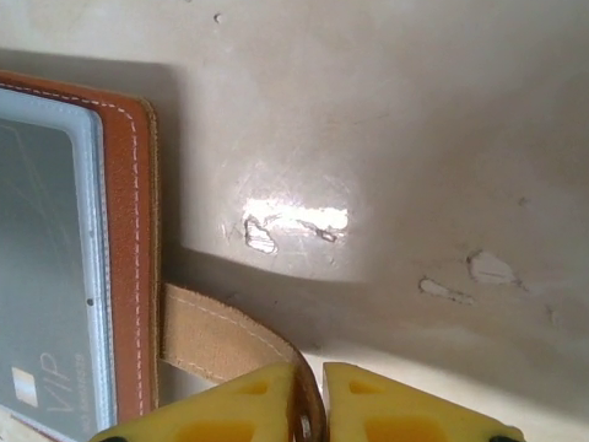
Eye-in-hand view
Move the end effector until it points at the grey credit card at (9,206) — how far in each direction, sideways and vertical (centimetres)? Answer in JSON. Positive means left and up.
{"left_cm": 7.5, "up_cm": 2.0}
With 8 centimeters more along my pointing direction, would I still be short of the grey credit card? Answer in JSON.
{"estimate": false}
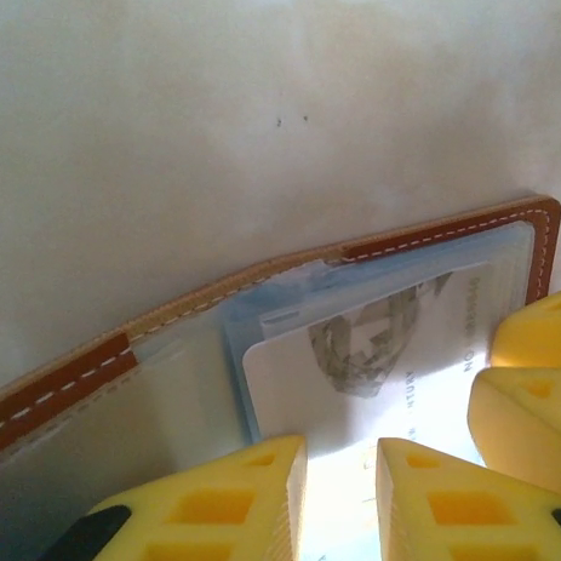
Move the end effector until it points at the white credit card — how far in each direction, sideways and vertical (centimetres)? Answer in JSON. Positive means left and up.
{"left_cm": -0.9, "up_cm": 1.5}
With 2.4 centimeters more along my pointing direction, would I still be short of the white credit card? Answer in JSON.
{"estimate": false}
